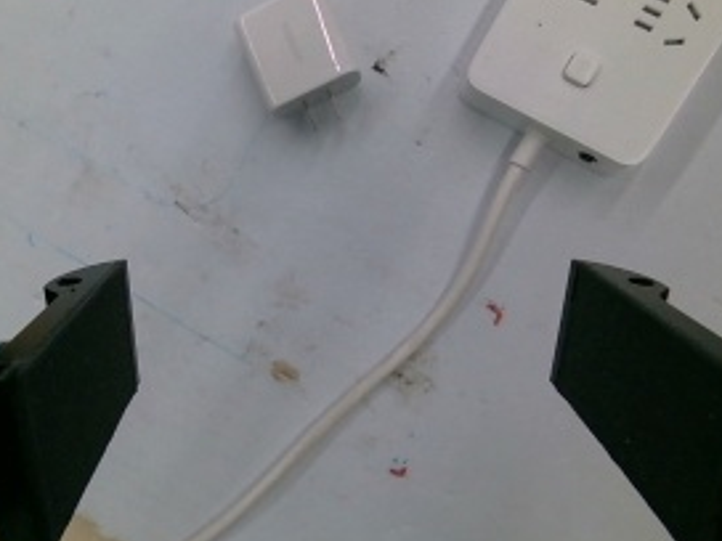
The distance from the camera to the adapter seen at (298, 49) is 27 cm.
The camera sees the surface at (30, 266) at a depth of 31 cm.
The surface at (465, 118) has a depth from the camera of 29 cm.
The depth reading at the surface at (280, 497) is 31 cm.
